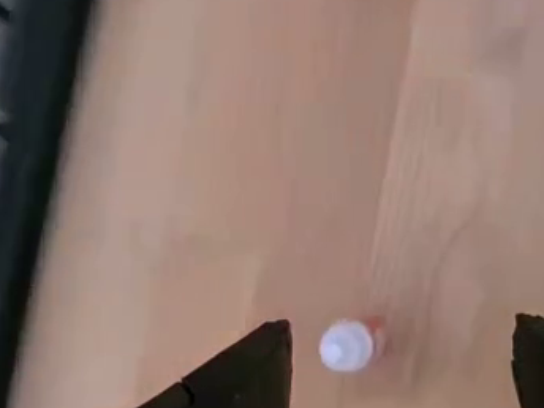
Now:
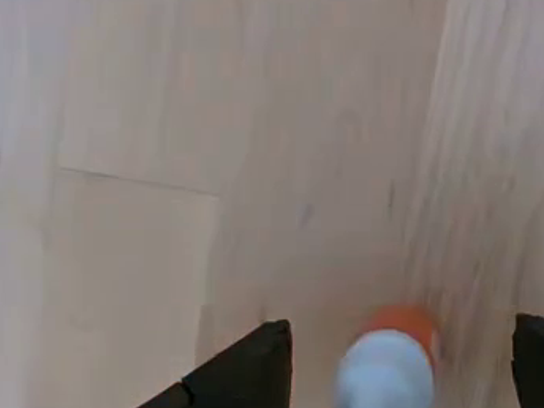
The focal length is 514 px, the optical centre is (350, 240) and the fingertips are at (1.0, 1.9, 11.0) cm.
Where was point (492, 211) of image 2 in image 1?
[413, 264]
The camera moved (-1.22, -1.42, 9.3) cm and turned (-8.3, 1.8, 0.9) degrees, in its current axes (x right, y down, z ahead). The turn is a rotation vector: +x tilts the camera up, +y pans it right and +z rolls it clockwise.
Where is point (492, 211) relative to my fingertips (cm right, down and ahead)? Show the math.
In image 1: (413, 264)
Lens distortion: small
With the camera's turn undone = (413, 264) rotated by (8.3, -1.8, -0.9) degrees = (397, 189)
Disparity in x = 397 - 492 = -95 px
Pixels from centre = 397 - 350 = 47 px
Depth = (focal length * move right - pixels from centre * move ahead) / disparity = (514 * (-1.22) - 47 * 9.3) / (-95) = (-627.08 - 437.1) / (-95) = -1064.18 / (-95) = 11.2 cm
Right of the camera = (x - centre x) * depth / focal length = (492 - 350) * 11.2 / 514 = 3.1 cm
Down from the camera = (y - centre y) * depth / focal length = (211 - 240) * 11.2 / 514 = -0.6 cm
From the fingertips = (right, down, depth) - fingertips = (3.1, -0.6, 11.2) - (1.0, 1.9, 11.0) = (2.1, -2.5, 0.2) cm
If I closed now, would that point be between the fingertips? no
